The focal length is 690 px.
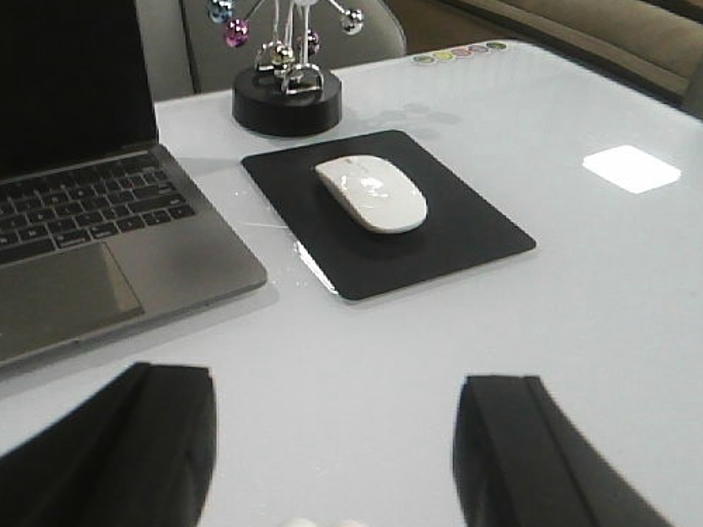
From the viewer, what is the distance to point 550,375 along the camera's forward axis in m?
0.415

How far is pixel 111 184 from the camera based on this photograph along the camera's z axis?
53.2 cm

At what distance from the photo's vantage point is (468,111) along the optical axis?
27.79 inches

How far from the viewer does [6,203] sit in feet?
1.651

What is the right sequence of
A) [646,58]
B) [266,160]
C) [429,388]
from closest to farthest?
[429,388] → [266,160] → [646,58]

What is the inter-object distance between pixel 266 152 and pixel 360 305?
8.66 inches

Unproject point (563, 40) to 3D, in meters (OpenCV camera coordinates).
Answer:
(0.382, -0.404, 1.258)

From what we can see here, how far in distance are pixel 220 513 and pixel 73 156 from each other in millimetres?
347

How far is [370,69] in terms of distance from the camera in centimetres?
78.0

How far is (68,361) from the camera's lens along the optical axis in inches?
15.70

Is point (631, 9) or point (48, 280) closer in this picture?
point (48, 280)

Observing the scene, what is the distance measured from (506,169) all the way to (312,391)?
0.315 meters

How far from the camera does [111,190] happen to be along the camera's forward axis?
527mm

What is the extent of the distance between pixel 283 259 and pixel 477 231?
152 millimetres

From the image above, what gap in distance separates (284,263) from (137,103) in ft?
0.665

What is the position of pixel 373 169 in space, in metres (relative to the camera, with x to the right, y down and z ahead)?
(0.017, -0.075, 0.545)

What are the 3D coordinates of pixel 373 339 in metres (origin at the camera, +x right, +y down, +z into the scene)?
(0.014, 0.047, 0.431)

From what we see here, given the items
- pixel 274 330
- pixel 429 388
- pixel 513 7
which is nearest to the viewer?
pixel 429 388

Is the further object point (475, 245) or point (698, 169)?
point (698, 169)

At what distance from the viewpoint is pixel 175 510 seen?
8.5 centimetres

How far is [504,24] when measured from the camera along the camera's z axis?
1.363 m

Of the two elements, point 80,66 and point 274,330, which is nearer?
point 274,330

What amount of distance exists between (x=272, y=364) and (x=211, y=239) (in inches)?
4.78
